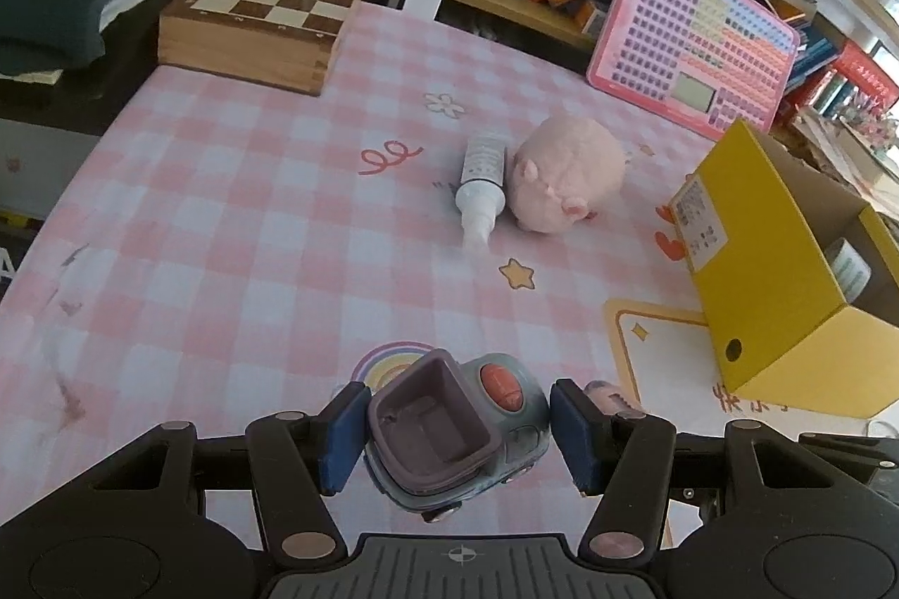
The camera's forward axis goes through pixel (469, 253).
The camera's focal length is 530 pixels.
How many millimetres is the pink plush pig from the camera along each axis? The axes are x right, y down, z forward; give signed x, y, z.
(68, -54, 345)
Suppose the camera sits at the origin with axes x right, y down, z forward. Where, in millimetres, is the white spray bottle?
(11, -54, 349)
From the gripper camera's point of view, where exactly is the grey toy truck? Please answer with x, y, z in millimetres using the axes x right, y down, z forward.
(-2, 44, 135)
